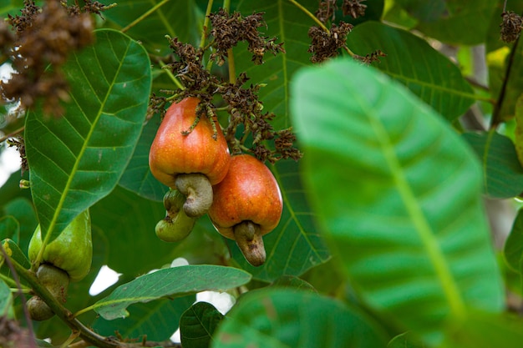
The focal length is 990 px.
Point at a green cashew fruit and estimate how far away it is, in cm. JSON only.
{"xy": [68, 248], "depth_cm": 77.9}
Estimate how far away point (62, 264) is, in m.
0.778
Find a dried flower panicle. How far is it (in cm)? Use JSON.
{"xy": [239, 33], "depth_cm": 76.3}
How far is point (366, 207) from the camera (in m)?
0.508
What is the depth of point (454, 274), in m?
0.511
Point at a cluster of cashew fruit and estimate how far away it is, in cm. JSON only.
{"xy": [212, 183], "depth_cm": 76.0}
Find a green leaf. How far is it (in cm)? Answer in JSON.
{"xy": [397, 197], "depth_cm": 50.9}
